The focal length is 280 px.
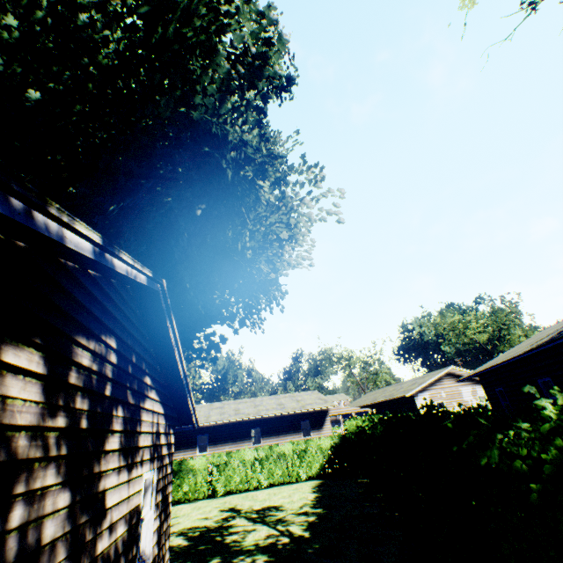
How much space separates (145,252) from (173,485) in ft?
44.4

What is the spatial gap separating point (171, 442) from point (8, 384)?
6907 mm

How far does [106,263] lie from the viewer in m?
2.98

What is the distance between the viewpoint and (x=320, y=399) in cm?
3077

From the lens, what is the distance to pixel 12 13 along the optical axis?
9.73m

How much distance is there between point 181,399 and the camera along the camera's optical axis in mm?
8336

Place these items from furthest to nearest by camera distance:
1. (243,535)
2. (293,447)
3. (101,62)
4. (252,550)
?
(293,447) → (243,535) → (252,550) → (101,62)

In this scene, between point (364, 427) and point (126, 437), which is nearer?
point (126, 437)

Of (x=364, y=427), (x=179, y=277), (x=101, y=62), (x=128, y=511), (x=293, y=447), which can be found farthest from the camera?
(x=293, y=447)

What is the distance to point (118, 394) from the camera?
14.6 ft

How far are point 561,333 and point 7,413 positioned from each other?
13.4m

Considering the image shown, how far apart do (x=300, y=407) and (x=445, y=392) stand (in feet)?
50.2

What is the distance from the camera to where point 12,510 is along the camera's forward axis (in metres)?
2.26

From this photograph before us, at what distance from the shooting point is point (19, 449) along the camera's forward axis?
7.76 ft

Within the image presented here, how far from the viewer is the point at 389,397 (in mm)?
31938

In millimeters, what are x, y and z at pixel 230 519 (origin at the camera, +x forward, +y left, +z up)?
(11930, 2181, -10084)

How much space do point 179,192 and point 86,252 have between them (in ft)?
32.4

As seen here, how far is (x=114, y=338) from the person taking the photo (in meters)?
4.42

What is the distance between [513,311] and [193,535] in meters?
83.8

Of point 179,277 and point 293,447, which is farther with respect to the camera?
point 293,447

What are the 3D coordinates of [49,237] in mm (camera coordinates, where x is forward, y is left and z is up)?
(2051, 1689, 324)

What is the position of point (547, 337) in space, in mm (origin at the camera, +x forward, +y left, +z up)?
(11117, -10509, -2206)

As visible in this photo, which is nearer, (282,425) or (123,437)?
(123,437)
